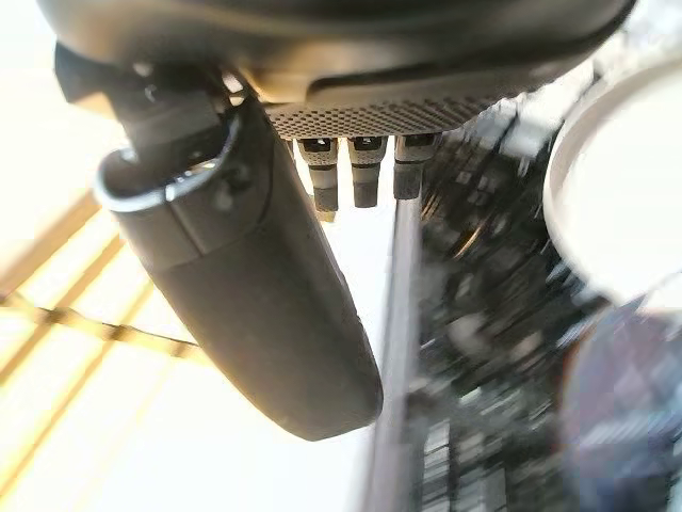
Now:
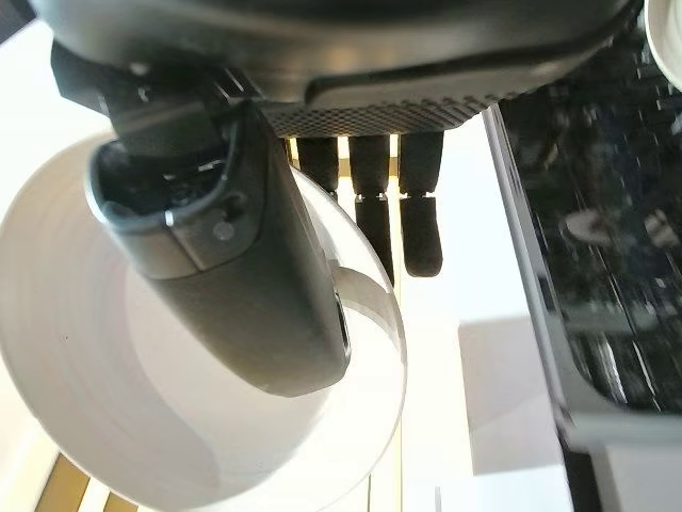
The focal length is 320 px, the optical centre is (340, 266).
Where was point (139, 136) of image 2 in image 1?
on the gripper
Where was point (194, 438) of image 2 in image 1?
out of view
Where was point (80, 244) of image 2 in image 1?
out of view
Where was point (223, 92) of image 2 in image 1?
on the gripper
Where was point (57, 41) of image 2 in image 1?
on the gripper
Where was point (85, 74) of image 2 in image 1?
on the gripper
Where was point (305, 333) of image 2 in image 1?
on the gripper
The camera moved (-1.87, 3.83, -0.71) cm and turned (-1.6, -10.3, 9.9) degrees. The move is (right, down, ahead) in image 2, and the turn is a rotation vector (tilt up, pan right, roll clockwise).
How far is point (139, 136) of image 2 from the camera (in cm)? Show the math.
In image 1: it moves with the camera, so can't triangulate
Estimated depth ≈ 4.9 cm
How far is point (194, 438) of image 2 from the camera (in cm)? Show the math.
In image 1: out of view, so can't triangulate
Estimated depth ≈ 14.9 cm
